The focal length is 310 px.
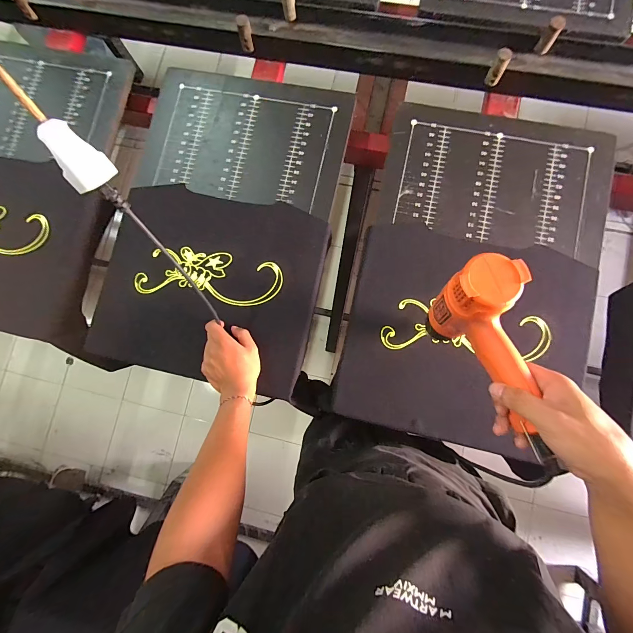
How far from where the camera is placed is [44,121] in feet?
1.00

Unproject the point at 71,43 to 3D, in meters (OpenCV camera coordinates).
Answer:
(-0.568, -0.633, 0.716)

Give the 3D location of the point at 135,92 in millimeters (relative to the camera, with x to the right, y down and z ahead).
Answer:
(-398, -492, 678)

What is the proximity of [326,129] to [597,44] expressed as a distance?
52.4cm

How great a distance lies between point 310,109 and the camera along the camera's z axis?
613mm

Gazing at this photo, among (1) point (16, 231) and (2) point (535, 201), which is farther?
(1) point (16, 231)

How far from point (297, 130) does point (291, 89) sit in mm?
108

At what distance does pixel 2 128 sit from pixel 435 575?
1071 millimetres

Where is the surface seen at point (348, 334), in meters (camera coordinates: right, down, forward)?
(0.057, 0.032, 0.544)

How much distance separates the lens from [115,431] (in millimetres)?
1515

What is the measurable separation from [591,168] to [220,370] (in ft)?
2.49

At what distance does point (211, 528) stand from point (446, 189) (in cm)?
63.2

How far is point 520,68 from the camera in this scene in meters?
0.59

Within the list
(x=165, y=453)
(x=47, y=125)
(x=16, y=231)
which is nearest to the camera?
(x=47, y=125)

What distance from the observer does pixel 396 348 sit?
541mm

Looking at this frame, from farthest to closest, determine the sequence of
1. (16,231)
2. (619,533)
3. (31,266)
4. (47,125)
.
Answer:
(31,266) > (16,231) > (47,125) > (619,533)

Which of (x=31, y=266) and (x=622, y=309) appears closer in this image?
(x=622, y=309)

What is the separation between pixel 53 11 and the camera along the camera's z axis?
0.67 meters

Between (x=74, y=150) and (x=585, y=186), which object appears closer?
(x=74, y=150)

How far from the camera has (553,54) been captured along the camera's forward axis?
1.930 feet

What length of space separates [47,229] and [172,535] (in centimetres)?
67.2

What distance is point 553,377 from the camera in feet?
0.99

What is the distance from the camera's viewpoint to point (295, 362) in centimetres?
55.4
